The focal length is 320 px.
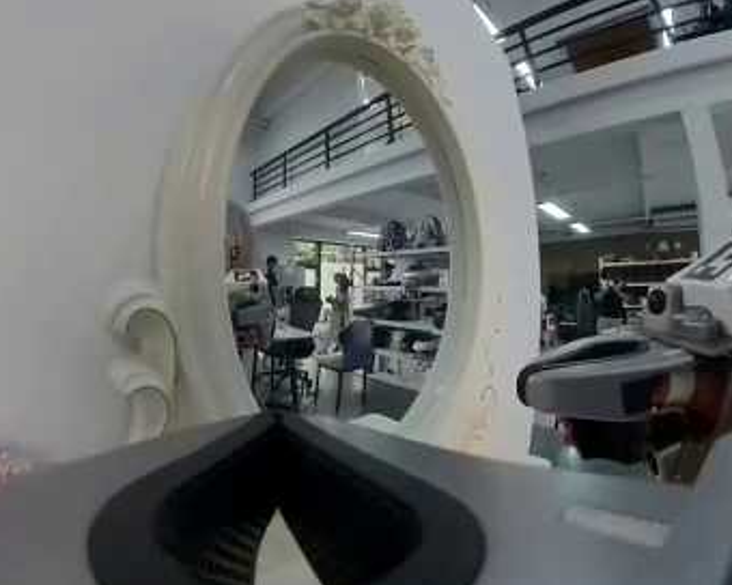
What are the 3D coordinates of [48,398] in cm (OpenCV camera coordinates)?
(-23.2, 9.0, 16.6)

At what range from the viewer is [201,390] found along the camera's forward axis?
230 mm

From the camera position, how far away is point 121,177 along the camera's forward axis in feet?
0.649

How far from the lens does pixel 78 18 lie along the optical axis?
15.1 cm

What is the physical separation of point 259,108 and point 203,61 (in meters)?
0.072

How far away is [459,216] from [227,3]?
47.9cm

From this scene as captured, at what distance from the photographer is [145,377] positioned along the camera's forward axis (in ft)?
0.665

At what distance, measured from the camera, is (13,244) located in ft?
0.471

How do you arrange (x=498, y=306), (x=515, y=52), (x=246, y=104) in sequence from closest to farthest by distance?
(x=246, y=104)
(x=498, y=306)
(x=515, y=52)

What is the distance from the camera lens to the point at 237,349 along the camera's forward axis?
259 mm

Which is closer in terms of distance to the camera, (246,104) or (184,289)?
(184,289)

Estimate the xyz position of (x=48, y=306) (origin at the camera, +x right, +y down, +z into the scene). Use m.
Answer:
(-0.228, 0.016, 0.165)

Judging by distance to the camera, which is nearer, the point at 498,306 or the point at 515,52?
the point at 498,306

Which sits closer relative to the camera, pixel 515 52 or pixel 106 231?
pixel 106 231

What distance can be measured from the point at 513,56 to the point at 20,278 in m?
3.832

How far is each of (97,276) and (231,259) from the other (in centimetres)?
11.2

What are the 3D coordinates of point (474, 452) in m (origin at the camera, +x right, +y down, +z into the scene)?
(0.212, 0.297, 0.598)

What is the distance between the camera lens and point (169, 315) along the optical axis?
8.22 inches

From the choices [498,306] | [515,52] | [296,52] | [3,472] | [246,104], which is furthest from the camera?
[515,52]

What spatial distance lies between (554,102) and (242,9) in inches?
118.20

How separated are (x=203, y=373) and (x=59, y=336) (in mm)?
118

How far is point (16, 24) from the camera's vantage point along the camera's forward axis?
0.371 ft

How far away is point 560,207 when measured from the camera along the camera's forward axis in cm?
444.6
